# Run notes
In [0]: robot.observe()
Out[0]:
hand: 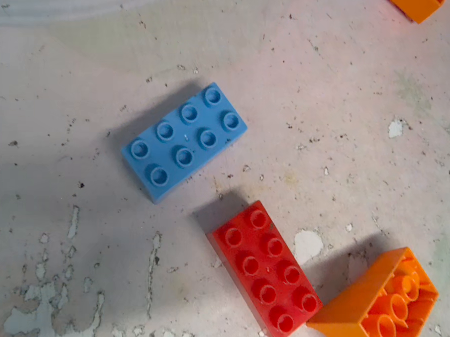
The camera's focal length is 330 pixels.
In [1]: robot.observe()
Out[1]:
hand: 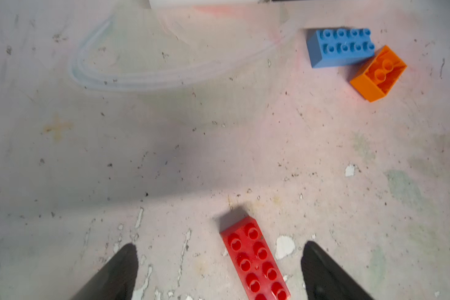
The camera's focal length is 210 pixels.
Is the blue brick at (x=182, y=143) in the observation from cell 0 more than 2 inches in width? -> nope
